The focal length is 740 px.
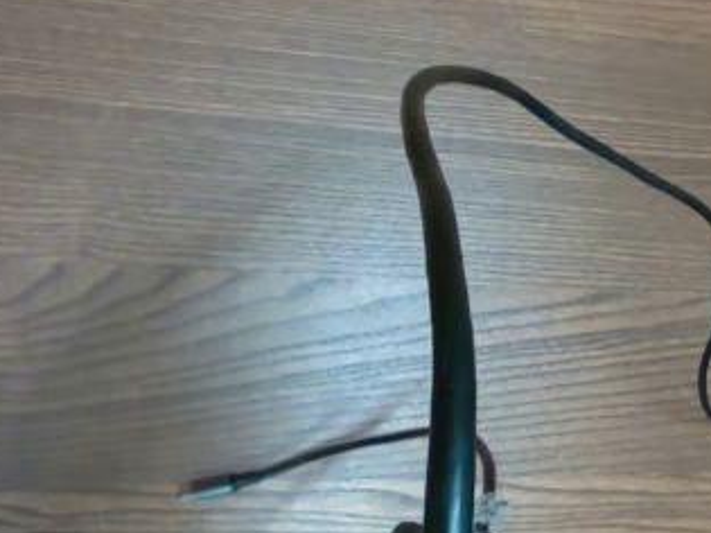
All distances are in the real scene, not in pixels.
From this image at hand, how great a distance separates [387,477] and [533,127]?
24.2 centimetres

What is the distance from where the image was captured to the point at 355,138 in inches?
17.95

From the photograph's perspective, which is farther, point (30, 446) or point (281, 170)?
point (281, 170)

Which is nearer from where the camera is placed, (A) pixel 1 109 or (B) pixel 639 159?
(A) pixel 1 109

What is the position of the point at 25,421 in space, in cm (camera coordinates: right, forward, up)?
(-17.2, 40.9, -8.2)

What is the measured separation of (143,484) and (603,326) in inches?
11.58

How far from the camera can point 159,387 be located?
421 mm

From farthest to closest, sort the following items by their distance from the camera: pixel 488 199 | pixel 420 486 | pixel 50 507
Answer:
pixel 488 199
pixel 420 486
pixel 50 507

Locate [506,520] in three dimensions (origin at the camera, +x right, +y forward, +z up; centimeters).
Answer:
(9.4, 44.1, -15.8)

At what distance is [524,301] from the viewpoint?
0.460 meters

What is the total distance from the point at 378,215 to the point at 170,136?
12.6cm

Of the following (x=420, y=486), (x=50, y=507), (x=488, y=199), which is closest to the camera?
(x=50, y=507)

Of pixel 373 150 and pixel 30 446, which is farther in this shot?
pixel 373 150

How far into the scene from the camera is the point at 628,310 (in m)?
0.470

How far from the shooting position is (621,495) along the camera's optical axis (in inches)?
17.86

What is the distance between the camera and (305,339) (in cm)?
43.6

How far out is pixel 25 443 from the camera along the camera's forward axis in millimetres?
407

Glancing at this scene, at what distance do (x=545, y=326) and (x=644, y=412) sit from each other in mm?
91

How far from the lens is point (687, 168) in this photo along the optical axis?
491mm

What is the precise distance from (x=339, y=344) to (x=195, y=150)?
0.456ft

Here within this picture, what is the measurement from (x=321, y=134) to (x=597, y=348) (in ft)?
0.727

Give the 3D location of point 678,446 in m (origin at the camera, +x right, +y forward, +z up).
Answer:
(0.217, 0.463, -0.121)

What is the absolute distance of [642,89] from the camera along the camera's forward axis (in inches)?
19.39
